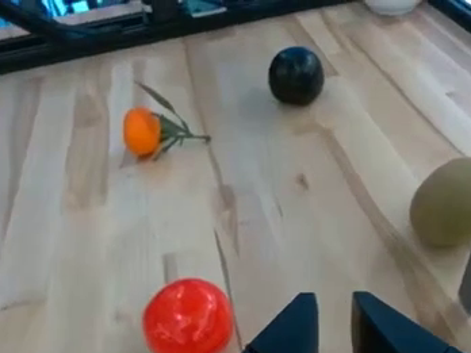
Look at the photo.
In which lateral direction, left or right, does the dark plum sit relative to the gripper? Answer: left
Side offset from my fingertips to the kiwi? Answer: right 9.2 cm
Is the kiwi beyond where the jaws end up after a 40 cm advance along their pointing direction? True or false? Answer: false
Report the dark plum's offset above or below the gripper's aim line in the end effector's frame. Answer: up 5.5 cm
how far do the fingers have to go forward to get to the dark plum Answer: about 37.6 cm
